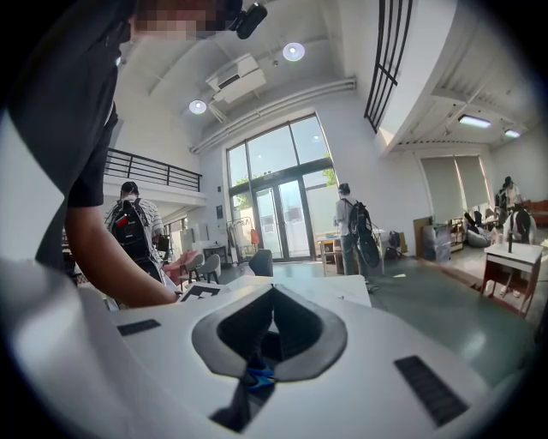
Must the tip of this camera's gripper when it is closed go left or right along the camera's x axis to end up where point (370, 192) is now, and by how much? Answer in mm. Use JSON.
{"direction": "right", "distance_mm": 2246}

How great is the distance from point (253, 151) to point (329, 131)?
258.1cm

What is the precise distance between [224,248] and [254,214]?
1.563 metres

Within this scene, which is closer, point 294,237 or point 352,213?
point 352,213

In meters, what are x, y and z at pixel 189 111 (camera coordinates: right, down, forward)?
(-3.314, -4.170, 3.507)

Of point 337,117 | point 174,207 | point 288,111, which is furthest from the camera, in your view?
point 174,207

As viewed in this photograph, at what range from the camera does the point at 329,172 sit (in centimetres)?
328.4

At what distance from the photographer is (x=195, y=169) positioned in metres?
4.509

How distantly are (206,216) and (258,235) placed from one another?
227.5 cm

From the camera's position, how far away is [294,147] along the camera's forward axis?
366.1cm

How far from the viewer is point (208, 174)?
453.1 centimetres

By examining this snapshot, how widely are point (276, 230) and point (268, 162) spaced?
2200mm

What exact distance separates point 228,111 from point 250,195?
3464 millimetres

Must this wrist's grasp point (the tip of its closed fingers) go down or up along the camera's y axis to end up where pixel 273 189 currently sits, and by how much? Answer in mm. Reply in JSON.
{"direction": "up", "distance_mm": 1027}

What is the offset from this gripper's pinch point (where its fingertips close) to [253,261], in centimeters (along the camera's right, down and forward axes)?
(-27.3, 46.7, 146.1)

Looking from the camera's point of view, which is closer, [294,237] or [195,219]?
[294,237]

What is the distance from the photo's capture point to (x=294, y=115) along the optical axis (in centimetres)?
346.8

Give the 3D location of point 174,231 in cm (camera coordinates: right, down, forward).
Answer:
(-464.9, 47.6, 498.8)

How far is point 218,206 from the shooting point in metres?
4.314

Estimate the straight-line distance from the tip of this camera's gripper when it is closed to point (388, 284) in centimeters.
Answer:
236.2

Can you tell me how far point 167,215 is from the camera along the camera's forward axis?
488.6 centimetres

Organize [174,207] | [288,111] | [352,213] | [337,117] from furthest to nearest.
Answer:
[174,207] > [288,111] > [337,117] > [352,213]

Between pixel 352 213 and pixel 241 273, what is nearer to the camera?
pixel 352 213

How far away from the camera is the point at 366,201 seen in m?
2.680

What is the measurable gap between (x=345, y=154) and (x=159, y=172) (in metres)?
5.478

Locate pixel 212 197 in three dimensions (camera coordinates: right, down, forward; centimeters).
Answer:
(-232.7, -84.5, 442.2)

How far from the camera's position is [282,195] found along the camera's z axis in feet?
12.536
